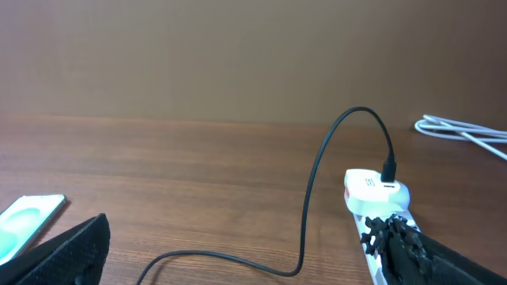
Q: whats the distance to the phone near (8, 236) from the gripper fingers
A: 36.9 cm
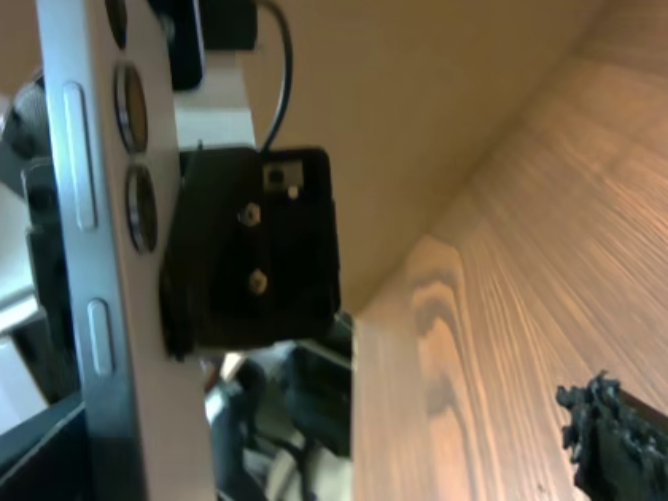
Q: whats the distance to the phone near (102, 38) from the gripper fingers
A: 7.3 cm
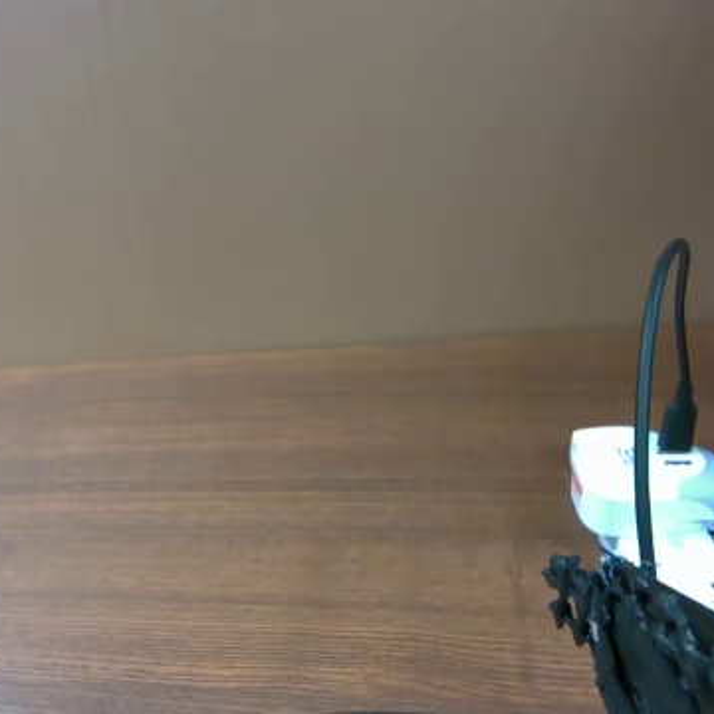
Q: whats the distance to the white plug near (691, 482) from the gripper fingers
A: 29.4 cm
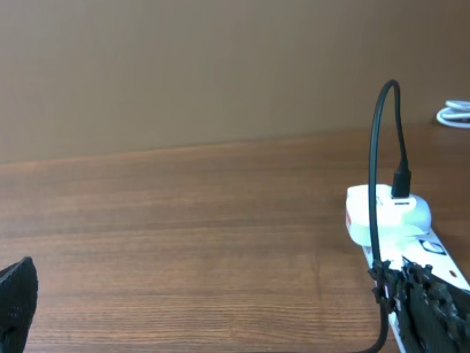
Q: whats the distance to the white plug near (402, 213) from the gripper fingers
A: 28.4 cm
